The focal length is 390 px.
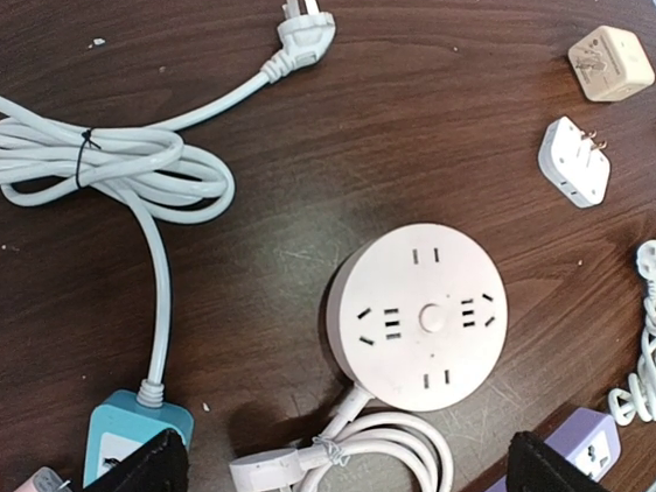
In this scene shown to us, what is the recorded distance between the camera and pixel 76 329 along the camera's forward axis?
0.184 meters

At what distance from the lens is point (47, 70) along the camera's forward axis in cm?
19.6

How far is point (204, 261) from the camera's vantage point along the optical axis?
20.5 cm

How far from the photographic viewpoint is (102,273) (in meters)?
0.191

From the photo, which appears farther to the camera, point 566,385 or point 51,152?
point 566,385

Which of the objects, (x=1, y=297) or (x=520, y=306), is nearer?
(x=1, y=297)

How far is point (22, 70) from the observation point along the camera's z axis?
19.2 cm

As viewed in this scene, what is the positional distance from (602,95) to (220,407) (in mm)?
387

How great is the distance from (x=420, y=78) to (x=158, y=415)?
261mm

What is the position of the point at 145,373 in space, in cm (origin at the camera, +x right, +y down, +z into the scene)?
(-9.9, 6.8, 18.9)

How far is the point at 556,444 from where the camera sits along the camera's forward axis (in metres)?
0.223

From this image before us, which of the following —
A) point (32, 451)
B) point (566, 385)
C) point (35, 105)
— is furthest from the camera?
point (566, 385)

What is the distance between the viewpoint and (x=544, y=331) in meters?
0.247

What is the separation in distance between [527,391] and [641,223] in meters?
0.209

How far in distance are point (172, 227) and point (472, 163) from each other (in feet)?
0.637

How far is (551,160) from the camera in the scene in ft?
0.827

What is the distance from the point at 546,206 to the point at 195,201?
24.2 centimetres

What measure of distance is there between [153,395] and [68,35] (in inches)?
9.35

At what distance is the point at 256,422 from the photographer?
198 millimetres

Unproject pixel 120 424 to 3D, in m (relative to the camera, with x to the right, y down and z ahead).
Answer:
(-0.099, 0.084, 0.155)

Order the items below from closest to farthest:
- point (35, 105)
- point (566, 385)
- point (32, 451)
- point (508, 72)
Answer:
1. point (32, 451)
2. point (35, 105)
3. point (566, 385)
4. point (508, 72)

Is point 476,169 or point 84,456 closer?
point 84,456

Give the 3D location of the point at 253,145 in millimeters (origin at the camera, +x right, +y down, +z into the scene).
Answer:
(-43, -58, 220)
